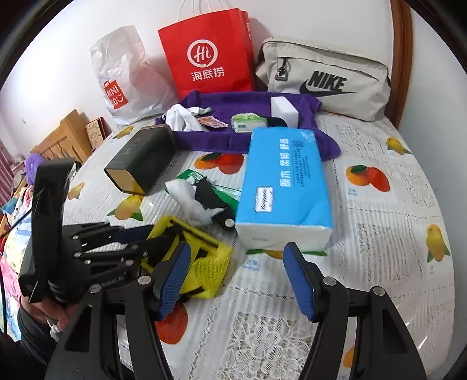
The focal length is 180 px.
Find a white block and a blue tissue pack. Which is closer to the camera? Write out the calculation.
White block: pixel (282, 109), depth ≈ 27.6 cm
Blue tissue pack: pixel (284, 186), depth ≈ 16.3 cm
Comparison: 16.3 < 27.6
Closer to the camera: blue tissue pack
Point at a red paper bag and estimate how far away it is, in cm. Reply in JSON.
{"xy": [208, 52], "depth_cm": 34.9}
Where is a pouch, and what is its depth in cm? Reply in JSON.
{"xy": [204, 260], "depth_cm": 16.5}
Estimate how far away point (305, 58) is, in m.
0.30
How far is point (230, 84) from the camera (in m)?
0.42
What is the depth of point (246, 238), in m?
0.17
